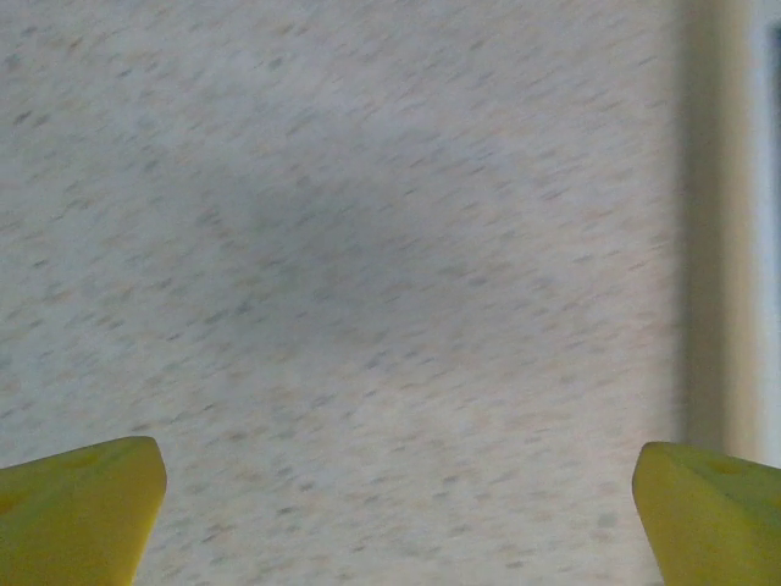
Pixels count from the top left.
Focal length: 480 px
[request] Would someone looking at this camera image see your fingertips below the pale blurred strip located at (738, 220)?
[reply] Yes.
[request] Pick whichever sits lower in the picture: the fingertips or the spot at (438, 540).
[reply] The spot at (438, 540) is lower in the picture.
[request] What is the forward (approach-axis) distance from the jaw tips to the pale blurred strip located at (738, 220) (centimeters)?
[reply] That'd be 15.3cm.
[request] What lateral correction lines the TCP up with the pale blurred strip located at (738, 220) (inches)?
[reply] 6.4in right, more or less.
